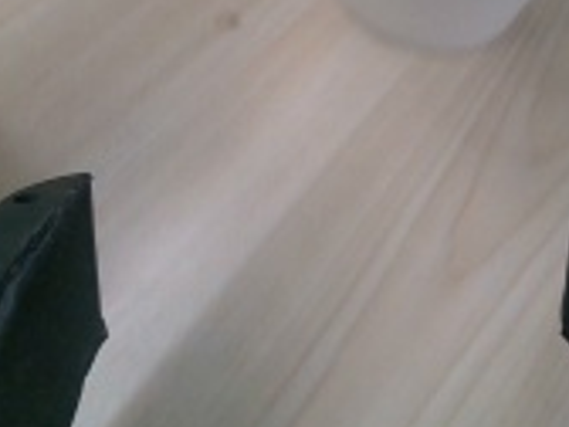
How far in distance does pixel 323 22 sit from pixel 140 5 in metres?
0.047

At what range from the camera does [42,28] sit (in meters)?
0.175

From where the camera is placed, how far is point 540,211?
0.570ft

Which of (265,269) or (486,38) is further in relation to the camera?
(486,38)

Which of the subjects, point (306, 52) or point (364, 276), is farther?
point (306, 52)

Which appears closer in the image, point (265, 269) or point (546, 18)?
point (265, 269)

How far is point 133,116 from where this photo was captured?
0.168 m

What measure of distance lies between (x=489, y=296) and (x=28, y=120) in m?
0.109

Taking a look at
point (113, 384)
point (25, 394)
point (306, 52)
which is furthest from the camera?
point (306, 52)

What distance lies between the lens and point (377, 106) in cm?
18.0

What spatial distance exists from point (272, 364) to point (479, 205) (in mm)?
62

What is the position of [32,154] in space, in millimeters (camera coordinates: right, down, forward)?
(-56, -13, 160)

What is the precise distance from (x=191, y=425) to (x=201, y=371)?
0.034 feet

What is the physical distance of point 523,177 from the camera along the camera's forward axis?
0.177 meters

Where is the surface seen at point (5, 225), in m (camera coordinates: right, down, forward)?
(-0.033, 0.001, 0.085)

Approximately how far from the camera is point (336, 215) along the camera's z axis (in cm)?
16.5

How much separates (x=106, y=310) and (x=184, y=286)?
0.054ft

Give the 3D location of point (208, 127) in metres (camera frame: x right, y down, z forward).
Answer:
(-0.018, -0.020, 0.170)

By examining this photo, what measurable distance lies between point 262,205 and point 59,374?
82 mm

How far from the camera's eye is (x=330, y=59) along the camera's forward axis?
0.605ft

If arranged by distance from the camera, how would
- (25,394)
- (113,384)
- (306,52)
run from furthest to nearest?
(306,52), (113,384), (25,394)

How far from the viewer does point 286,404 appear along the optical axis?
0.145m

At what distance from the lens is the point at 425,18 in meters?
0.183
